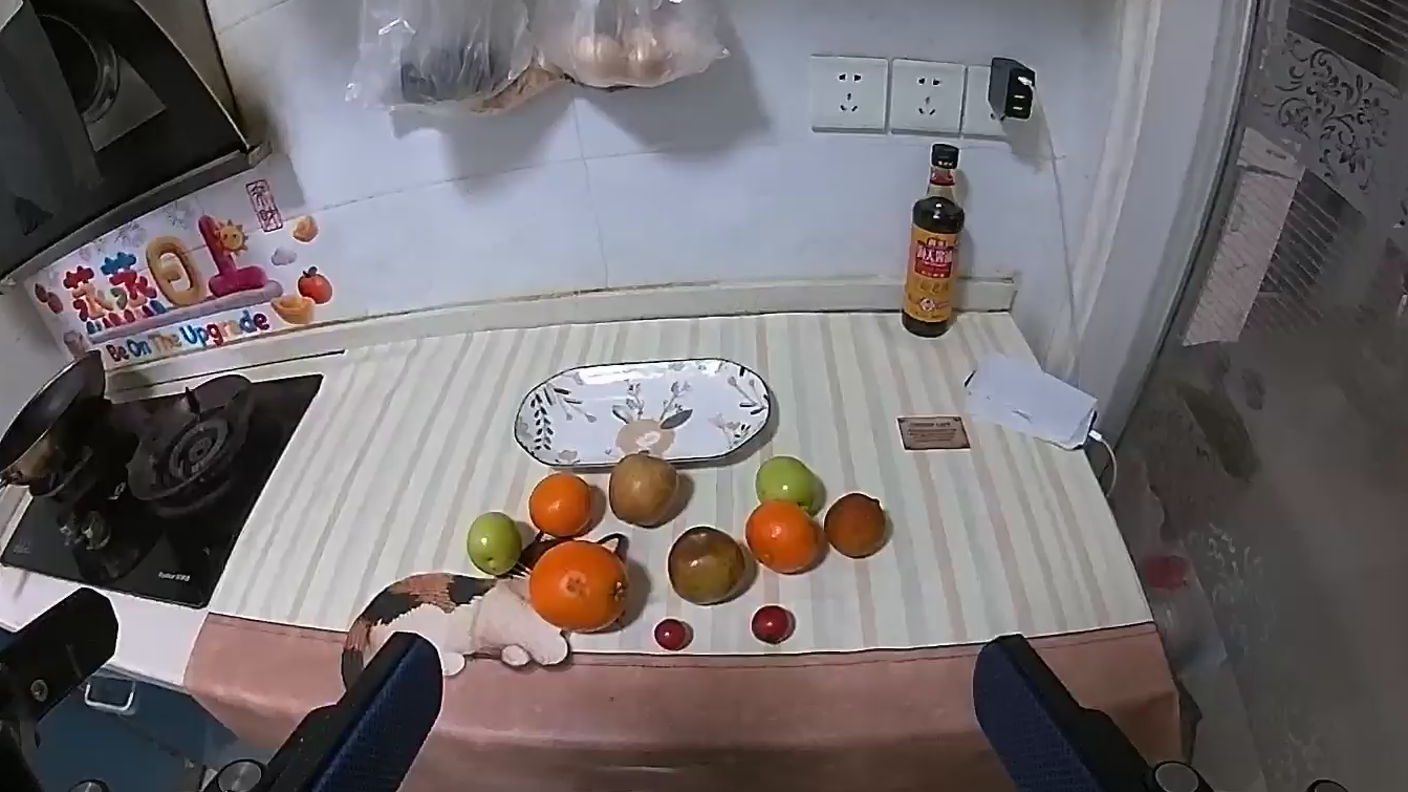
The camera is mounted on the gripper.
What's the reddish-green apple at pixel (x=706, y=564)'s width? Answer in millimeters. Around 68 millimeters across.
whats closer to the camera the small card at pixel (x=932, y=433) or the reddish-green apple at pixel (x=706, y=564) The reddish-green apple, it seems.
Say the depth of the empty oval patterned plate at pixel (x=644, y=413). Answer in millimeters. I'd say 705 millimeters.
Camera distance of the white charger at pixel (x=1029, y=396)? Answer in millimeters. Roughly 669 millimeters from the viewpoint.
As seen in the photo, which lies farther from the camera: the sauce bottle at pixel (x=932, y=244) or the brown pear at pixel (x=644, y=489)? I think the sauce bottle.
